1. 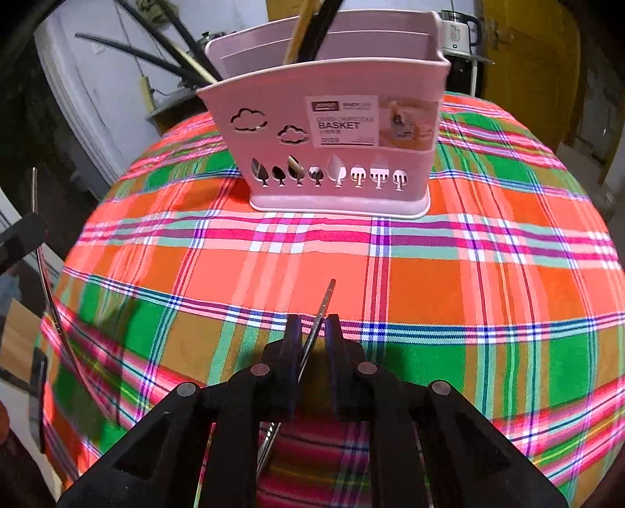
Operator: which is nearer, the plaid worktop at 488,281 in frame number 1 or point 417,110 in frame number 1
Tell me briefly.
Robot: Point 417,110 in frame number 1 is closer to the camera.
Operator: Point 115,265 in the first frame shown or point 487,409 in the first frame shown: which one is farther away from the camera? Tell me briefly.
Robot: Point 115,265 in the first frame shown is farther.
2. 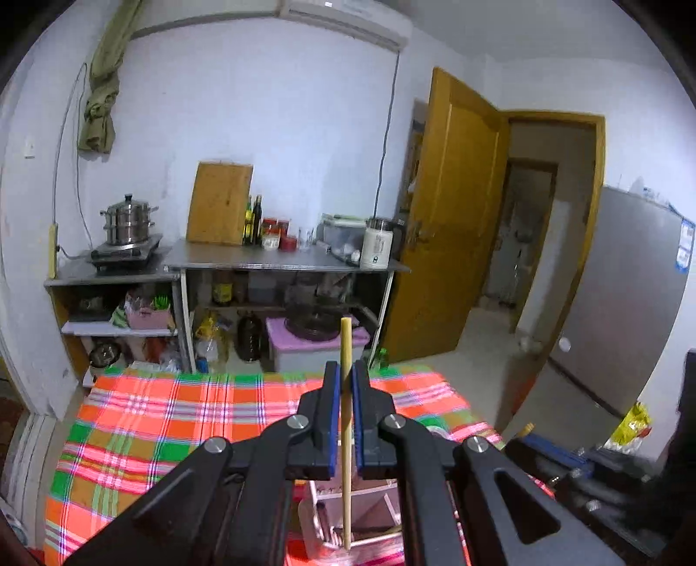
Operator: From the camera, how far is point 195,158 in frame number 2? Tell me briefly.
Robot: The depth is 1127 mm.
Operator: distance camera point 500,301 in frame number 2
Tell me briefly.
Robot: Depth: 3487 mm.
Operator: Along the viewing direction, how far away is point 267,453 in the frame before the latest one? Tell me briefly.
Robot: The depth is 91 mm.
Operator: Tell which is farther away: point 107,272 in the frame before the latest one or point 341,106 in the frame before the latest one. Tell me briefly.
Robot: Point 107,272 in the frame before the latest one, it's more distant.
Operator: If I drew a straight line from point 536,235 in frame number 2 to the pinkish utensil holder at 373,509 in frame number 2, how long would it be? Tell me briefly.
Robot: About 4035 mm apart.
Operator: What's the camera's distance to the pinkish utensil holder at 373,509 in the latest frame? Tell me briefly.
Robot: I'd estimate 209 mm.
